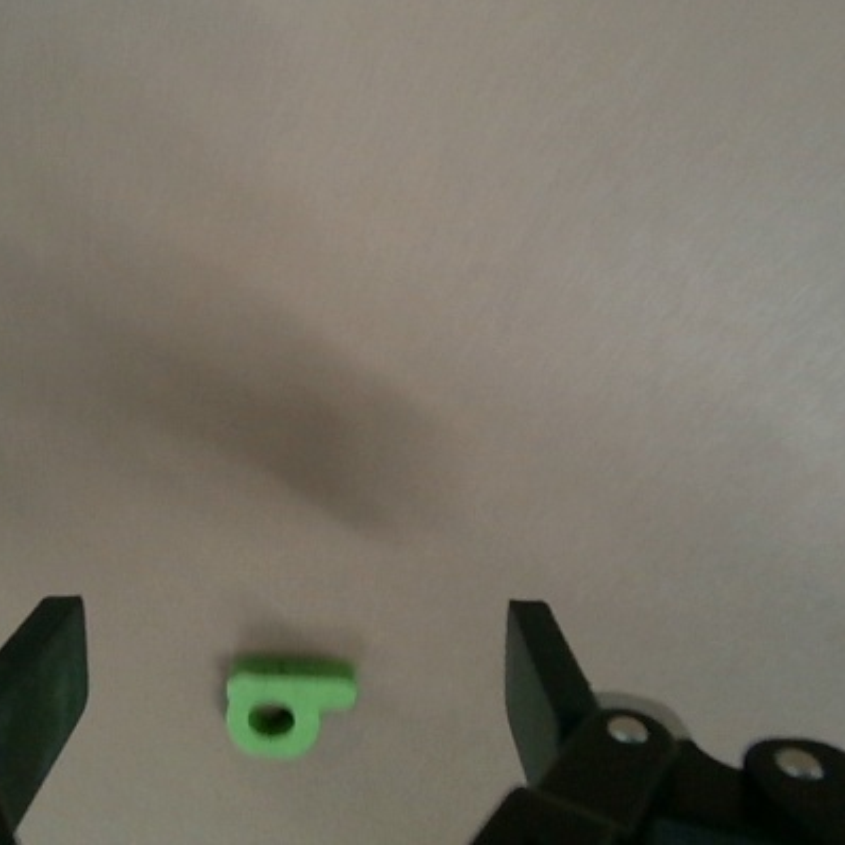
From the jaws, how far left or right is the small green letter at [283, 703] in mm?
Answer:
left by 6 mm
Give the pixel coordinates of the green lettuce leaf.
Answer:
not in the image
